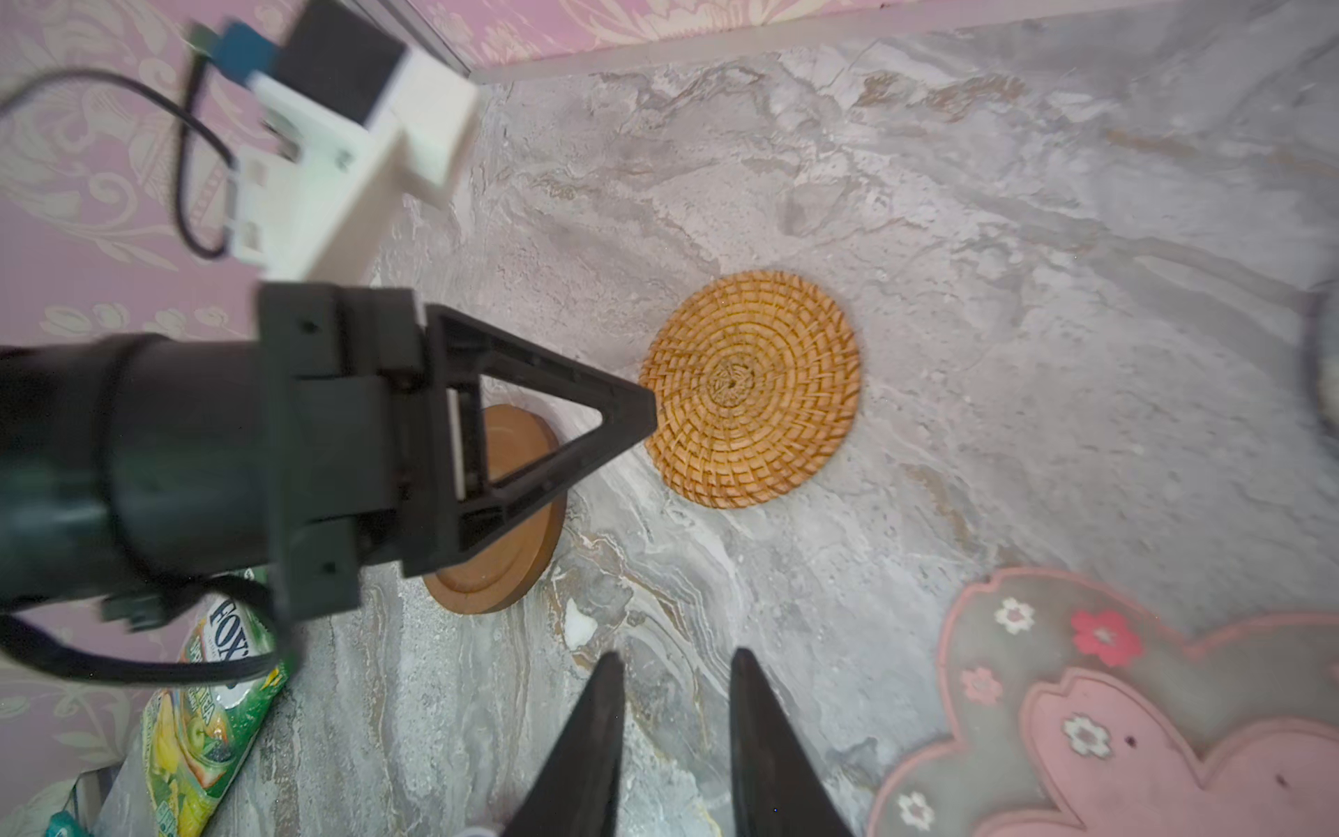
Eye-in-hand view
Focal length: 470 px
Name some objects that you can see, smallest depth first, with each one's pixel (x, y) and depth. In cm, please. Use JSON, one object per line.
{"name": "pink flower-shaped mat", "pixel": [1072, 709], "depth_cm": 13.8}
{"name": "round woven rattan coaster", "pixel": [754, 379], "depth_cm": 21.6}
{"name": "green Fox's candy bag", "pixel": [195, 740], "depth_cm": 31.6}

